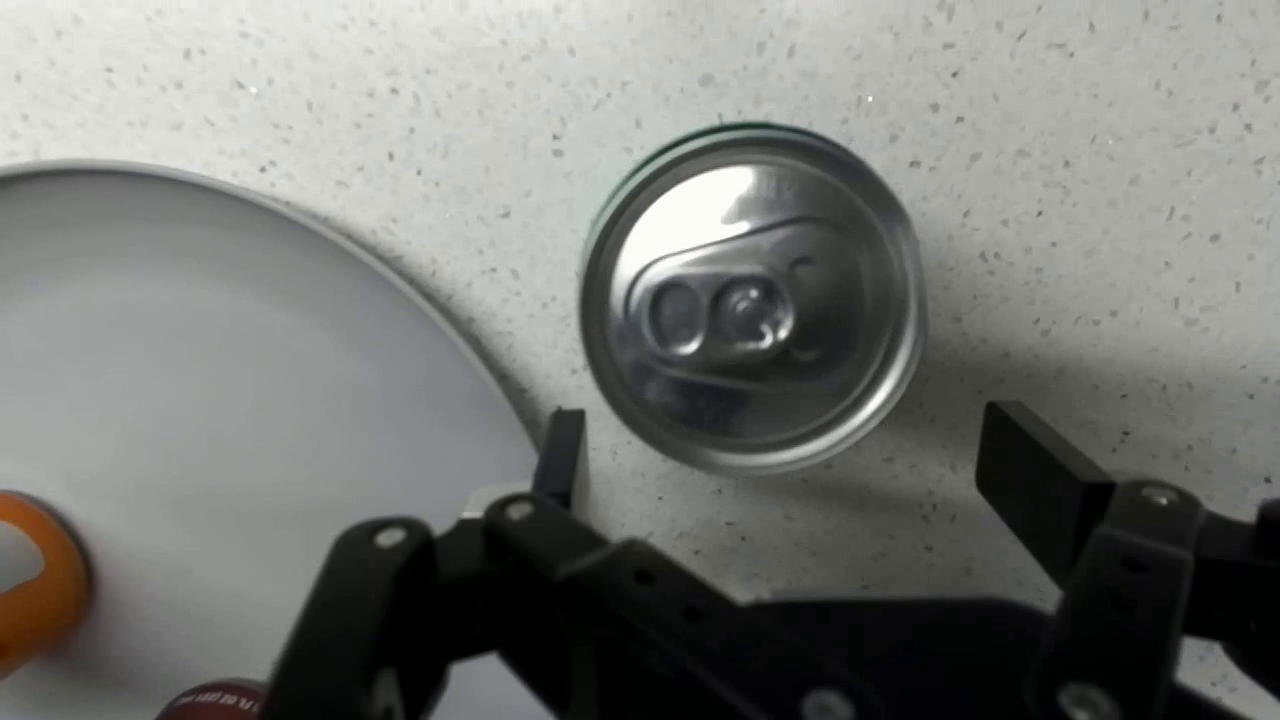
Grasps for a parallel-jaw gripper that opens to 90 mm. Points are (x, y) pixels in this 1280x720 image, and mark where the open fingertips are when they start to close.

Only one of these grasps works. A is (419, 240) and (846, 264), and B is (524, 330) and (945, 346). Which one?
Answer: B

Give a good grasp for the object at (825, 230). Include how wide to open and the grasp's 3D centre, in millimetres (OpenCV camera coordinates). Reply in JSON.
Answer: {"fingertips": [[569, 395], [914, 177]], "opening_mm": 78, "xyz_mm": [17, -12, 141]}

